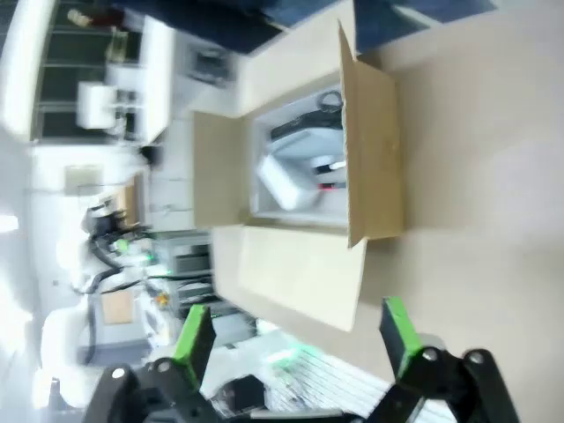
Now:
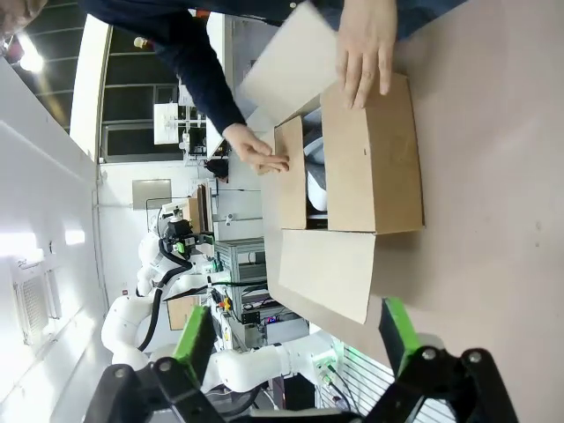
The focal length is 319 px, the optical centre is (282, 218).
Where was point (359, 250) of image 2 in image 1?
[345, 254]
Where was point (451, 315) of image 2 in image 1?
[432, 320]
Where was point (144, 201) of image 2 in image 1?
[77, 187]
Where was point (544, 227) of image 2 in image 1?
[532, 240]
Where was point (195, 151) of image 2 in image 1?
[129, 136]
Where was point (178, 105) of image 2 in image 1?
[117, 88]
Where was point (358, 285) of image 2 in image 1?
[342, 291]
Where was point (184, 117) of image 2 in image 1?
[122, 101]
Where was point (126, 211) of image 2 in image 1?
[58, 197]
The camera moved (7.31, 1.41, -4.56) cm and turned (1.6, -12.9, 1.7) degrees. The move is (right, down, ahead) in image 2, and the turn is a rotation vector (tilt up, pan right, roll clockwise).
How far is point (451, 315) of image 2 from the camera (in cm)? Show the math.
Same point in image 1: (432, 320)
Lens distortion: too large to triangulate
Estimated depth ~ 41.3 cm
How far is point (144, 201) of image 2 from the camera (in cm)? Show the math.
Same point in image 1: (77, 187)
Lens distortion: too large to triangulate
Estimated depth ~ 515.1 cm
